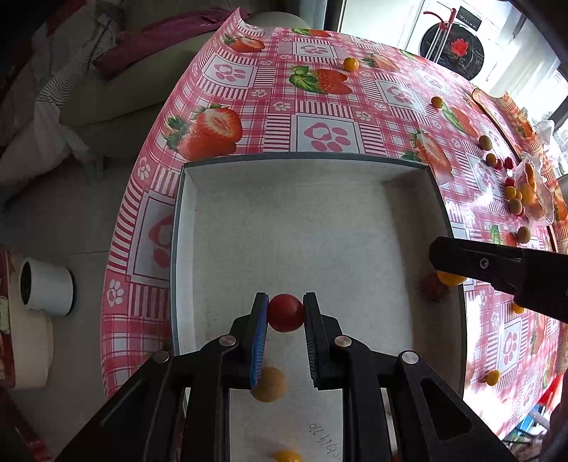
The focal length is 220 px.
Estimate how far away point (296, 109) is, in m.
0.219
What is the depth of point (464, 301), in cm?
12.6
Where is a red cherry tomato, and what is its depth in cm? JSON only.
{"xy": [287, 310], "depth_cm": 11.2}
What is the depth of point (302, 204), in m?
0.176
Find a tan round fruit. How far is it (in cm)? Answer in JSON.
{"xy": [271, 388], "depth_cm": 11.5}
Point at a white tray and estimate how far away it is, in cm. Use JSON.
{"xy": [346, 228], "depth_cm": 17.3}
